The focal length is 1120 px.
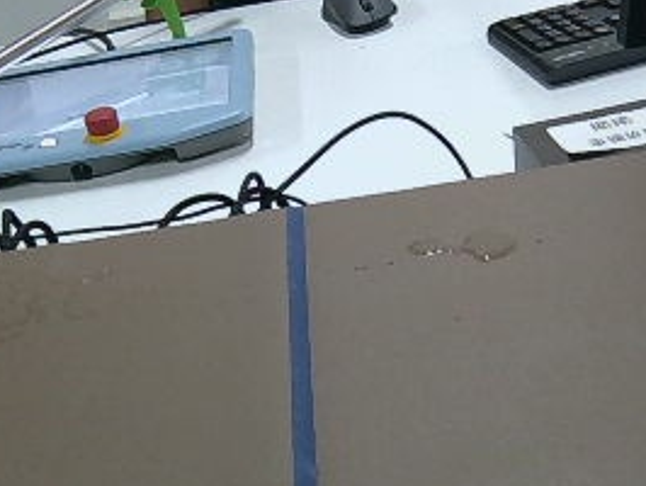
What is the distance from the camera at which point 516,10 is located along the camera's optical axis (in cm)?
114.9

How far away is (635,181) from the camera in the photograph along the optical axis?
61.4 centimetres

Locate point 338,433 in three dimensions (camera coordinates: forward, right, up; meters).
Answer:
(0.471, 0.007, -0.081)

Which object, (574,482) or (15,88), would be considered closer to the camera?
(574,482)

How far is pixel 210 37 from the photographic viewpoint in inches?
43.76

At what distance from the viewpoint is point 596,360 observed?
1.600ft

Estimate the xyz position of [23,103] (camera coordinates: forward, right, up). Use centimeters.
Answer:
(105.2, -27.9, 13.0)

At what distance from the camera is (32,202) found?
0.930 metres

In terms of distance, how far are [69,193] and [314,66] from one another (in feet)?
0.953

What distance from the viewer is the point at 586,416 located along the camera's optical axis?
1.501 ft

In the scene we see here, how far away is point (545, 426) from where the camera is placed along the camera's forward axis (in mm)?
455

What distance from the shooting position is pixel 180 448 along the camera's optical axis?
477 millimetres

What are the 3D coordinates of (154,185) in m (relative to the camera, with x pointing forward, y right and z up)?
(0.925, -0.139, 0.047)

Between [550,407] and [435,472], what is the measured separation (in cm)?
5.9

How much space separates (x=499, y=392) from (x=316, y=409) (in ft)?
0.259

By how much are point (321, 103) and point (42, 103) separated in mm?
259

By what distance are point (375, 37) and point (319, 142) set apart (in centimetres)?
22.7

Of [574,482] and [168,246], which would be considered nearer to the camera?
[574,482]

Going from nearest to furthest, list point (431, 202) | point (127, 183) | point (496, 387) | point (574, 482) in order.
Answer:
point (574, 482) < point (496, 387) < point (431, 202) < point (127, 183)

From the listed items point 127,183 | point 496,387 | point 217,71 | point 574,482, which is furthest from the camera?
point 217,71

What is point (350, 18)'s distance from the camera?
1164mm

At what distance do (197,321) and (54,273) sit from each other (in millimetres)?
108
